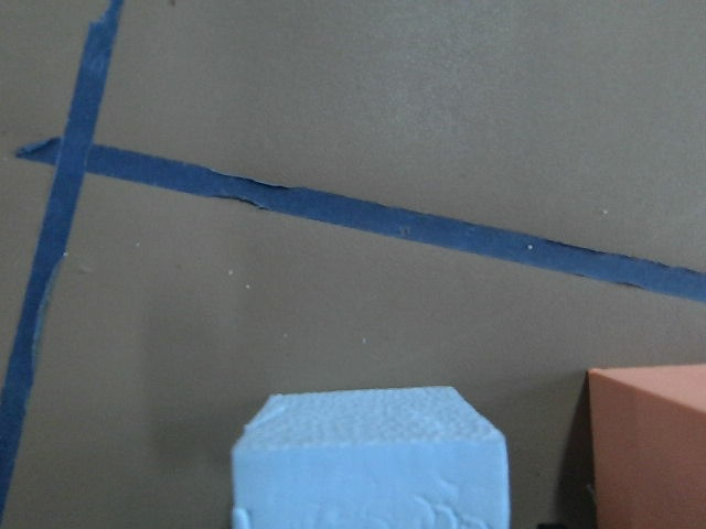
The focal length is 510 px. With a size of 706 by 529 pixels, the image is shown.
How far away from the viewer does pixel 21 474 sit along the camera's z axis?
0.163 metres

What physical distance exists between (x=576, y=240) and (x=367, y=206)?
69 millimetres

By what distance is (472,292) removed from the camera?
16.6 centimetres

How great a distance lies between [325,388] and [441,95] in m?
0.103

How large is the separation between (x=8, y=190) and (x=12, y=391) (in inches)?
2.58

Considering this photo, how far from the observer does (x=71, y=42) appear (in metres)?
0.167

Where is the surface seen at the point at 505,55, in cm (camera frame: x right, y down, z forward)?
(5.0, -6.8, 16.8)

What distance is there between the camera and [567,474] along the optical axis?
16.4 cm

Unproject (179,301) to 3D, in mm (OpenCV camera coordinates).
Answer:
(-57, 12, 165)

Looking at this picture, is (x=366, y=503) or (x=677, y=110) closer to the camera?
(x=366, y=503)

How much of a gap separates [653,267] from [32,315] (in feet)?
0.663

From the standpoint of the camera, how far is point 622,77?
168 millimetres

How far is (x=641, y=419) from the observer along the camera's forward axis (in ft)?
0.451

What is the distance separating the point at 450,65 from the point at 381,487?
0.130 metres

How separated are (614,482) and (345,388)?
0.085 metres

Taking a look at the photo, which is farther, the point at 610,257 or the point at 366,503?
the point at 610,257

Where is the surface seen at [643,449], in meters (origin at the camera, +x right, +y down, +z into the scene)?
(0.078, 0.050, 0.136)

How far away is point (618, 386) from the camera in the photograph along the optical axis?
0.488ft

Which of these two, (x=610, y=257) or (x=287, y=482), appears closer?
(x=287, y=482)

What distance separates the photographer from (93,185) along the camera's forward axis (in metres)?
0.166

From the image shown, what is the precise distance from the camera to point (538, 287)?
166 millimetres
